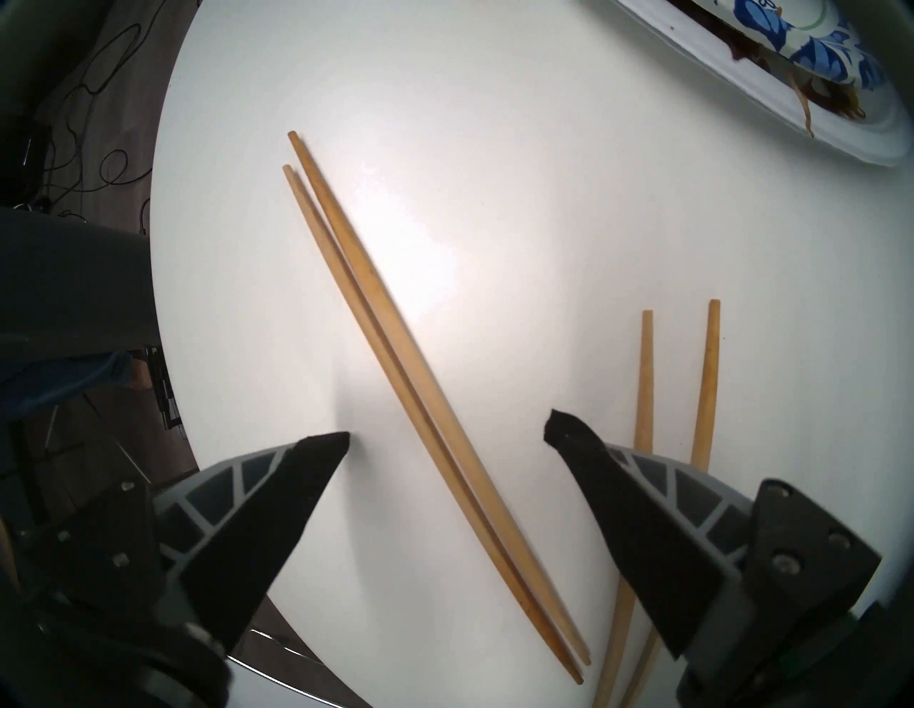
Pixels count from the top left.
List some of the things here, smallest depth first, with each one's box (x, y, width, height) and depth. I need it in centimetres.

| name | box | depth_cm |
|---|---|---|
| wooden chopstick | [619, 299, 101, 409] | 11.3 |
| wooden chopstick | [592, 310, 62, 398] | 11.9 |
| wooden chopstick | [288, 131, 303, 534] | 12.1 |

